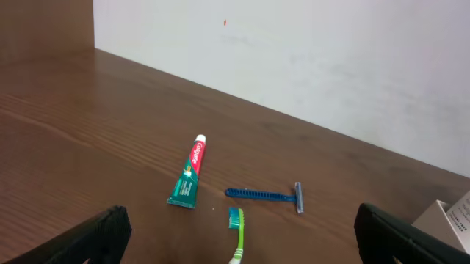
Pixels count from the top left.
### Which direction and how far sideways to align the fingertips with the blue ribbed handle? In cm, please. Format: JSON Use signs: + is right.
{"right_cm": 1.3}

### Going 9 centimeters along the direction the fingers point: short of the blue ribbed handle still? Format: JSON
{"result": true}

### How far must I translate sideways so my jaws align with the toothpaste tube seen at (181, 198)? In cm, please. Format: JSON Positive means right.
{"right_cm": -6.8}

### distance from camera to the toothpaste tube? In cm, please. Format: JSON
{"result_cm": 29.6}

